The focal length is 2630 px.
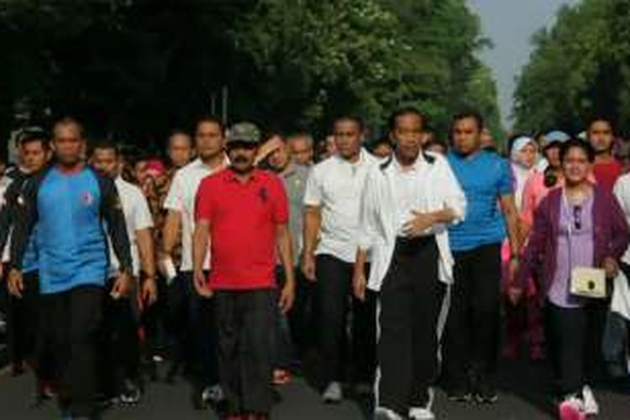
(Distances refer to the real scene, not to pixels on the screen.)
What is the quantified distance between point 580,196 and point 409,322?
1.49 m

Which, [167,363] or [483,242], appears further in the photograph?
[167,363]

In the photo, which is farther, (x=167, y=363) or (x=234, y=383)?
(x=167, y=363)

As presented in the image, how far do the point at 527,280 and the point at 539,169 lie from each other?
4851mm

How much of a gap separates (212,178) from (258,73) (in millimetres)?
63608

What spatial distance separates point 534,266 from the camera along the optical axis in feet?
58.5

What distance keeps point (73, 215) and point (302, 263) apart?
12.3ft

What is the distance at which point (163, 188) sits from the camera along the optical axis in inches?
836

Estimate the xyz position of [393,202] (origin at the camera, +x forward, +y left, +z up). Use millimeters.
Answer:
(16344, -488, 50)

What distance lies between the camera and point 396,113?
54.2 ft

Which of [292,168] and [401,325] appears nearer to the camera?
[401,325]

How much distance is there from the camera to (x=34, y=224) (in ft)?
53.0

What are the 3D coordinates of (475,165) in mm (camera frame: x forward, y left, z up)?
(18335, -1116, 313)

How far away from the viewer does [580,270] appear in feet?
54.5

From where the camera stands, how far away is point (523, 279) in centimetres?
1763

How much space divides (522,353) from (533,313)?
870 millimetres

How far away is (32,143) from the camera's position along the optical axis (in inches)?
768

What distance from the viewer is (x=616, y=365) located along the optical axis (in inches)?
802

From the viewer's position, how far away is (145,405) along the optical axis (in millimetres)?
18582

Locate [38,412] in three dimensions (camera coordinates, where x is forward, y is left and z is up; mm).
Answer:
(17983, 1893, -1387)

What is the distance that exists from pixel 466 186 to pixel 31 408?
340cm
